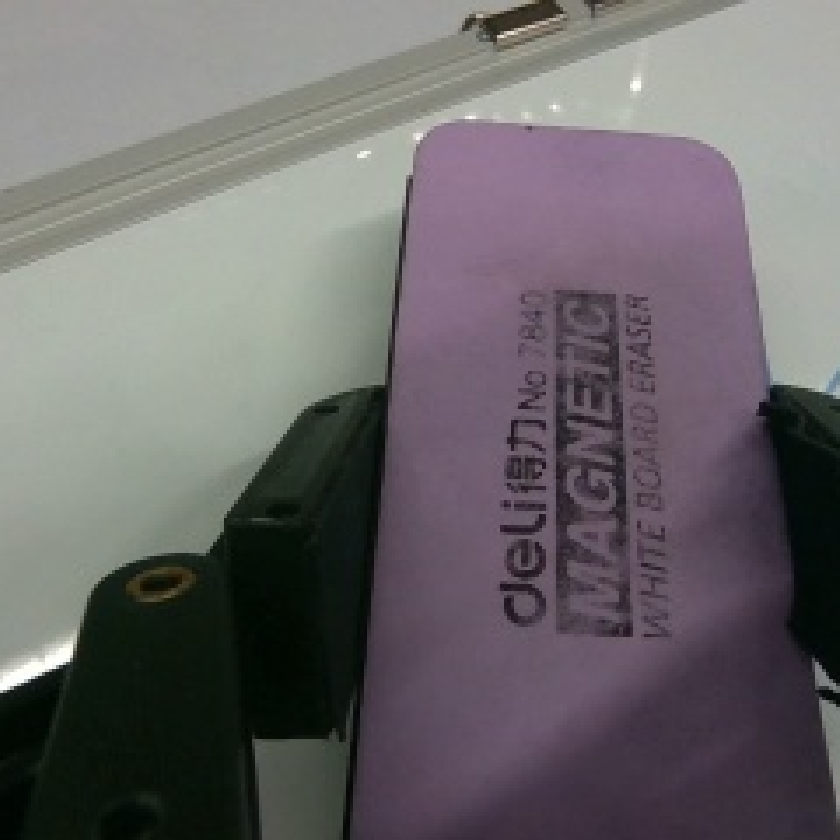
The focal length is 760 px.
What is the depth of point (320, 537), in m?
0.067
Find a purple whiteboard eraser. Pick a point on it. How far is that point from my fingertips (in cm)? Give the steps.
Where the fingertips would meet: at (569, 471), depth: about 11.4 cm
Purple whiteboard eraser: at (589, 708), depth: about 7.6 cm
Ahead = object depth - fingertip depth = 7.6 - 11.4 = -3.8 cm
Right of the fingertips: about -0.1 cm
Down from the fingertips: about 2.1 cm
Total distance = sqrt(ahead^2 + right^2 + down^2) = sqrt((-3.8)^2 + (-0.1)^2 + 2.1^2) = 4.3 cm
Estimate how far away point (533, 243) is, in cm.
9.8
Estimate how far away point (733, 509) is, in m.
0.085
